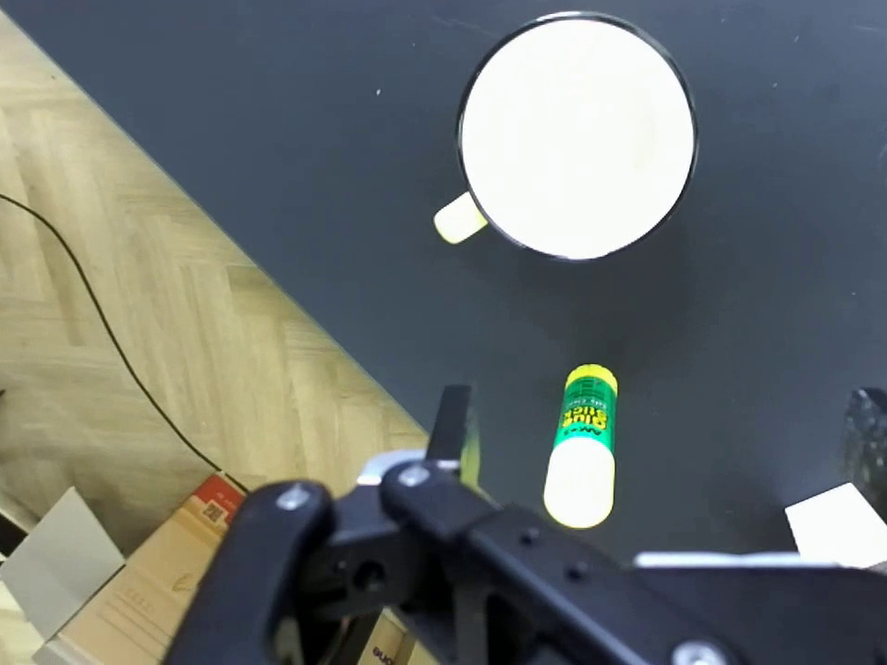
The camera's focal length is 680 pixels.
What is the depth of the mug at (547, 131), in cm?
26.4
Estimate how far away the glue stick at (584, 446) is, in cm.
31.7
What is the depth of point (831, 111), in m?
0.328
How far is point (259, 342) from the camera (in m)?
1.255
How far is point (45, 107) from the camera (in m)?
1.138
